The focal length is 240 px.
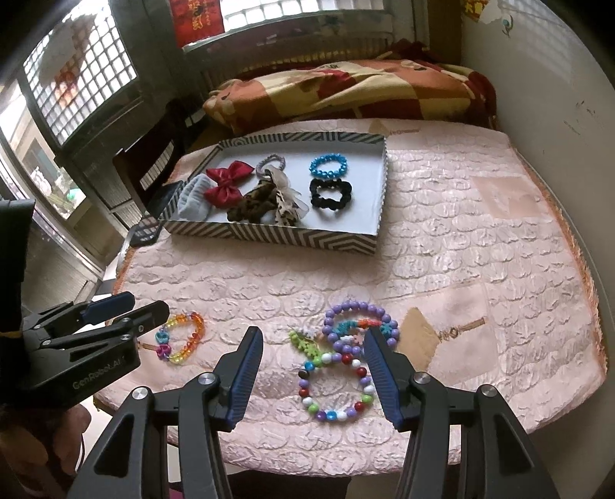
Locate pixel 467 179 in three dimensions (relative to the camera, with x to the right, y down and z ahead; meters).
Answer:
(0.258, -0.150, 0.304)

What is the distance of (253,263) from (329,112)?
1.191 feet

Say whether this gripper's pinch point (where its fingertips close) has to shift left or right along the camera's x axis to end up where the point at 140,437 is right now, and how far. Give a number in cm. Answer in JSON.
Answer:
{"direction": "left", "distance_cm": 5.1}

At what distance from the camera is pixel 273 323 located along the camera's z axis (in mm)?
237

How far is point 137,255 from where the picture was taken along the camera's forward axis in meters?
0.33

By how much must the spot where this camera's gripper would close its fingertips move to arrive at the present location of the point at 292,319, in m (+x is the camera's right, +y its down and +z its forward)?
(-0.019, 0.012, 0.106)

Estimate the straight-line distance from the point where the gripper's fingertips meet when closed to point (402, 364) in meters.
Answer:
0.06

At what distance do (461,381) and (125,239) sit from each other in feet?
3.79

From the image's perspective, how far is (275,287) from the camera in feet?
0.85

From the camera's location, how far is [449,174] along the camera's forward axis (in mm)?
315

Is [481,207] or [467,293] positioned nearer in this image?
[467,293]

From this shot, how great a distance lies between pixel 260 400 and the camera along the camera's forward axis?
198 mm

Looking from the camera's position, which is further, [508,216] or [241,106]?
[241,106]

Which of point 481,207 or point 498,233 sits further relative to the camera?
point 481,207

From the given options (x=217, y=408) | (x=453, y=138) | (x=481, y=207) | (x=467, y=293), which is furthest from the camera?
(x=453, y=138)

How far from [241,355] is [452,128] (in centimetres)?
53.2

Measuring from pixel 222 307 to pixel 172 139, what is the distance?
2.129 feet

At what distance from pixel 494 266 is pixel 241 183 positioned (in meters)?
0.40

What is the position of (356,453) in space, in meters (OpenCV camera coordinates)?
(0.040, 0.158, 0.159)

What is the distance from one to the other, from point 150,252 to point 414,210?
15.76 inches

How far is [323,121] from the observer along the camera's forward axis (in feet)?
1.30

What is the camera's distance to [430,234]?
263 mm

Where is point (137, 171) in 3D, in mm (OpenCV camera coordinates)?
(-419, -242, 424)

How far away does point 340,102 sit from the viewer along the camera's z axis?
0.38m

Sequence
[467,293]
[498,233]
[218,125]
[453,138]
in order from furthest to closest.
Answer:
[218,125] > [453,138] > [498,233] > [467,293]

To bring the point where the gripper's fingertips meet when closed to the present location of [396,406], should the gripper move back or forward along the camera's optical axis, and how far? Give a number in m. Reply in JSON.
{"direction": "back", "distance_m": 0.061}

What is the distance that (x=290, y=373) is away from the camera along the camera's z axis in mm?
207
